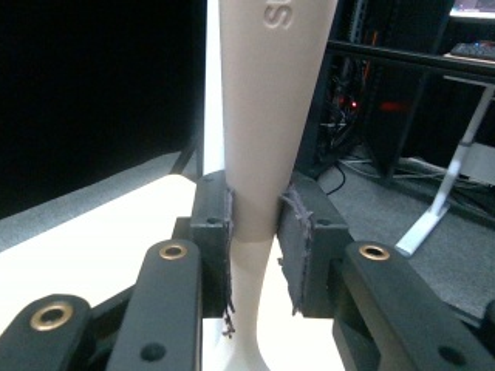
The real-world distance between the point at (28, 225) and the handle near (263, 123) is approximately 1.6 metres.
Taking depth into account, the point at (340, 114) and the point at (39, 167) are 1.5 metres apart.
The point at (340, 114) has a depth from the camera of 1.8 metres.
